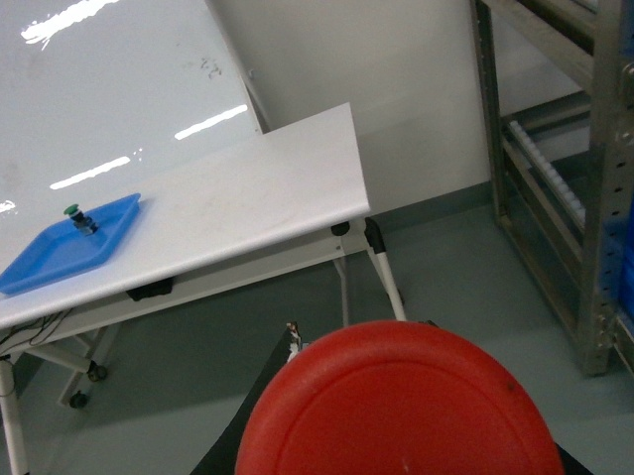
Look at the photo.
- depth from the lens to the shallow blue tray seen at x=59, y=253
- 38.7 in
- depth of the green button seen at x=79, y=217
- 38.0 in
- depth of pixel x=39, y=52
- 43.8 in
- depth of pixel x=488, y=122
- 48.2 in
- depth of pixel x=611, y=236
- 28.1 in
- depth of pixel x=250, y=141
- 42.5 in
